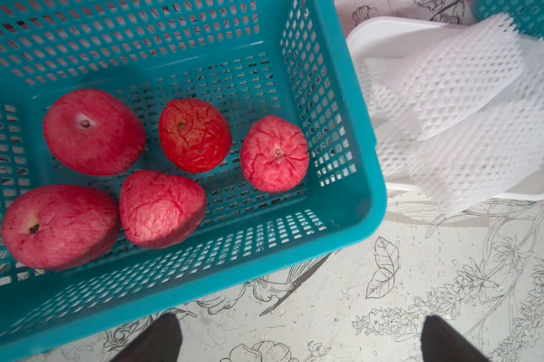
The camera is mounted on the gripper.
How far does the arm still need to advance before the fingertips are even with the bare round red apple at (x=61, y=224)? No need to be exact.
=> Roughly 4 inches
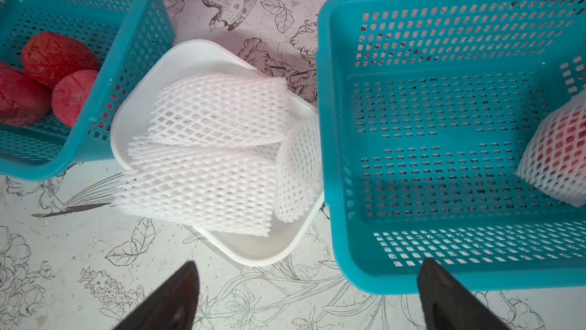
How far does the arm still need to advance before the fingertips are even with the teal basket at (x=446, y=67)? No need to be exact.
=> Roughly 11 inches
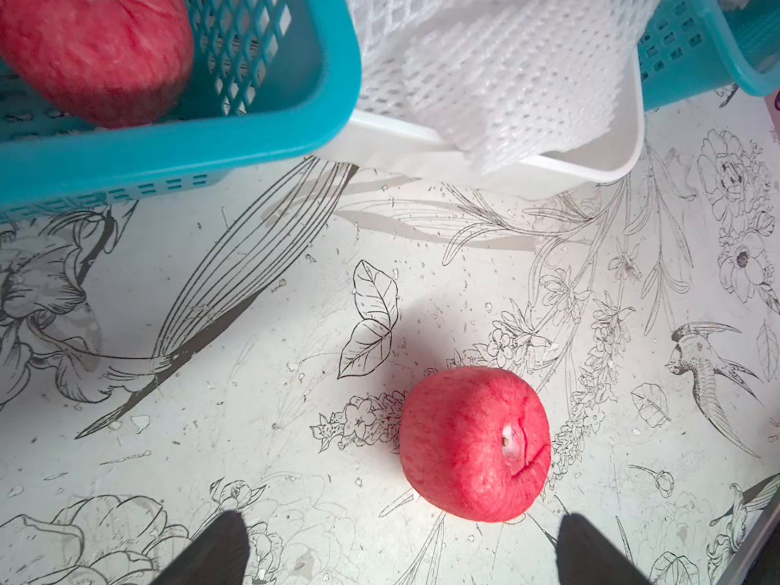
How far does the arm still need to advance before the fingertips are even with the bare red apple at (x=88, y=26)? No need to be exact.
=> Roughly 4 inches
